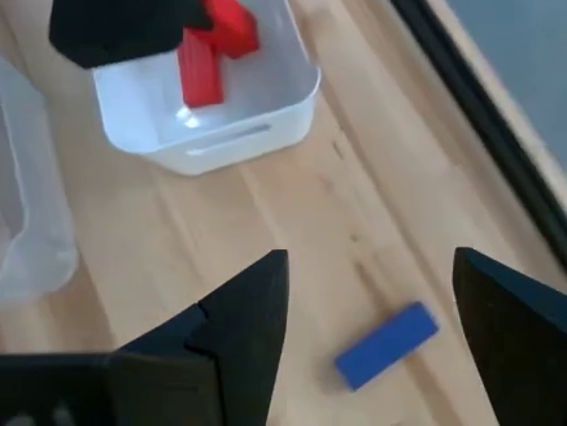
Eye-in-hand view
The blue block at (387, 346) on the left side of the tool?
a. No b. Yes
a. No
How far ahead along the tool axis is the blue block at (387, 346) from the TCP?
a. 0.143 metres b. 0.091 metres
a. 0.143 metres
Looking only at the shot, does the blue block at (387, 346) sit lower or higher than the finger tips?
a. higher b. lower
b. lower
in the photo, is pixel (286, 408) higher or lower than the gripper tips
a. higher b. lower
b. lower
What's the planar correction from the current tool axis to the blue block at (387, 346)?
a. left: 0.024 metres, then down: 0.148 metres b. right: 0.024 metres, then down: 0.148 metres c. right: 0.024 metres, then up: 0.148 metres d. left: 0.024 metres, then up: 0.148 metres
b. right: 0.024 metres, then down: 0.148 metres
